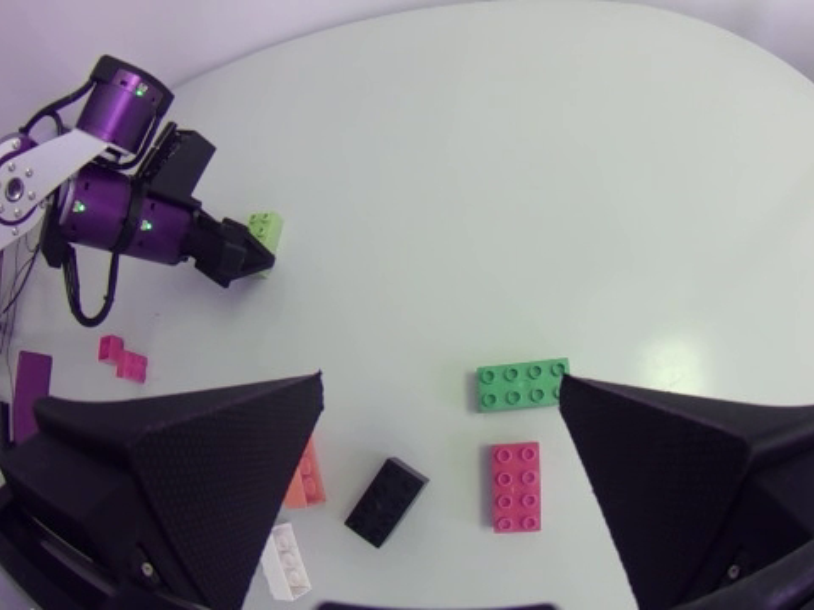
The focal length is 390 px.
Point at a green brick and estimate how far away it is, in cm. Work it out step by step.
Location: (516, 387)
Edge pixels: (521, 362), (526, 408)
Size in the image = √((526 - 521)² + (408 - 362)²) = 46 px
Physical size ≈ 3.1 cm
Depth = focal length · physical size / size in the image = 390 · 3.1 / 46 = 26.3 cm
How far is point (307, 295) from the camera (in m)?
0.325
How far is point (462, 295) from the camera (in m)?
0.301
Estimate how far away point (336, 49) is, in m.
0.474
